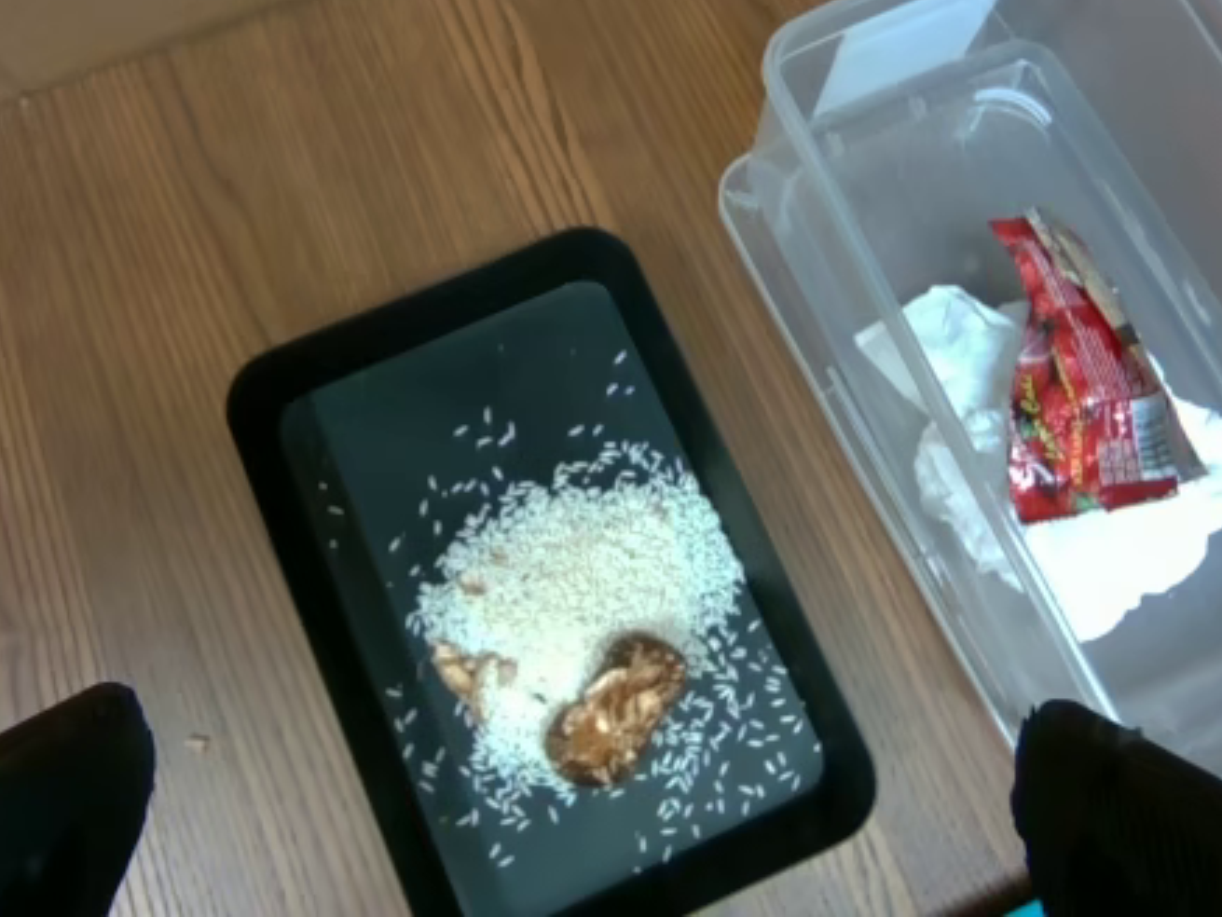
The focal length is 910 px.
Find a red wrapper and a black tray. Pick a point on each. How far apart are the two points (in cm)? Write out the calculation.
Red wrapper: pixel (1097, 451), depth ~ 35.9 cm
Black tray: pixel (513, 342), depth ~ 42.3 cm
Difference across the image ~ 24.2 cm
Depth difference = 42.3 - 35.9 = 6.4 cm
Straight-line distance = sqrt(difference across the image**2 + depth difference**2) = sqrt(24.2**2 + 6.4**2) = 25.0 cm
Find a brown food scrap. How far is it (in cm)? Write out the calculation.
Position in the image: (605, 725)
Opposite edges: (572, 779), (659, 642)
Size in the image = sqrt((659 - 572)**2 + (779 - 642)**2) = 162 px
Real size ~ 6.8 cm
Distance = focal length * real size / size in the image = 910 * 6.8 / 162 = 38.2 cm
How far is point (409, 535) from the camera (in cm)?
40.4
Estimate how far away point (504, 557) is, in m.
0.40
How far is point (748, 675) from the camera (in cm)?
39.5
